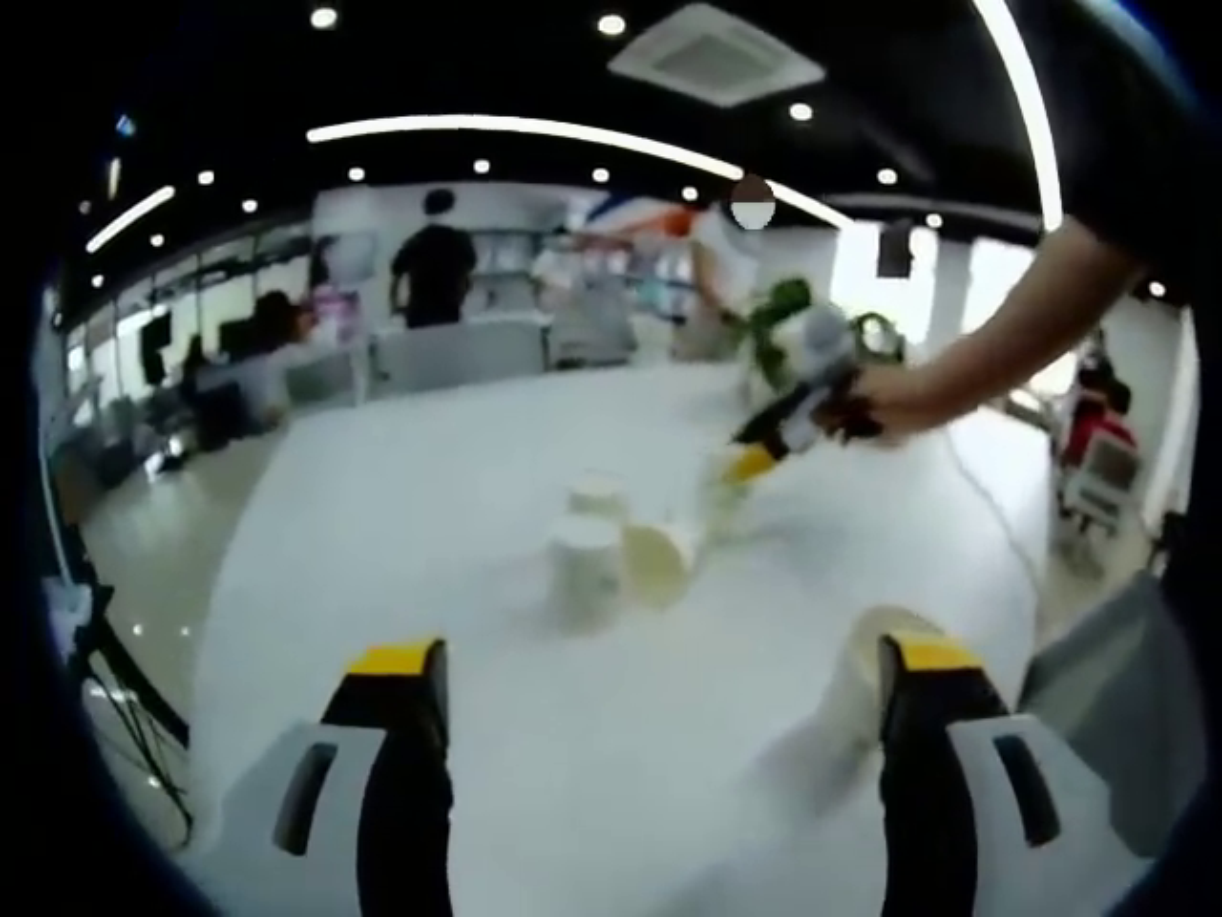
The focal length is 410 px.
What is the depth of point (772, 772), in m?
0.196
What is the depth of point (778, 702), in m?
0.249
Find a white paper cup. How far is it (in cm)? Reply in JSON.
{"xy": [587, 553], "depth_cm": 28.6}
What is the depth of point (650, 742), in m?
0.220
